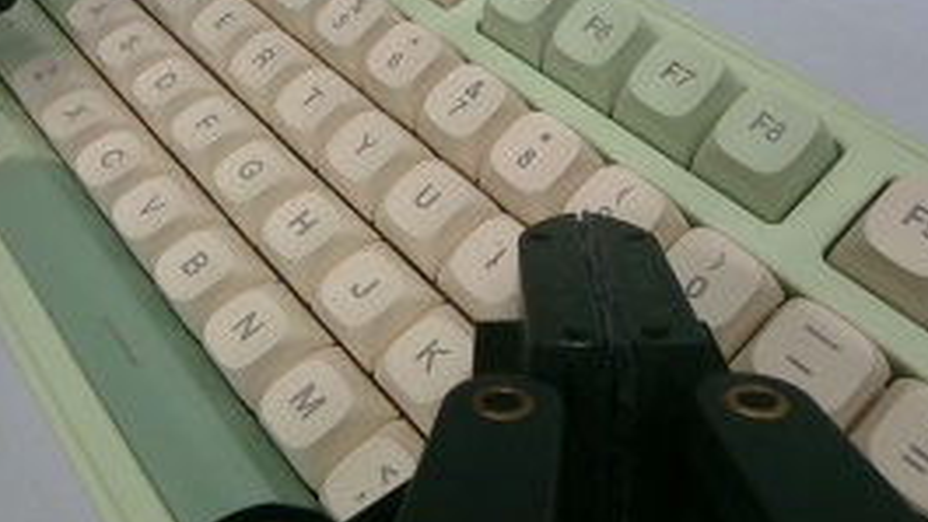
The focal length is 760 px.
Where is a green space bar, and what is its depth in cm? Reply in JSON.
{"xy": [218, 471], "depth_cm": 11.9}
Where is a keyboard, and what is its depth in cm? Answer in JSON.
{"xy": [306, 78], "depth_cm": 15.9}
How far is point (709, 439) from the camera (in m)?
0.064
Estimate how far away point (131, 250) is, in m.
0.147
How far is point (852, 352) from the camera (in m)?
0.106
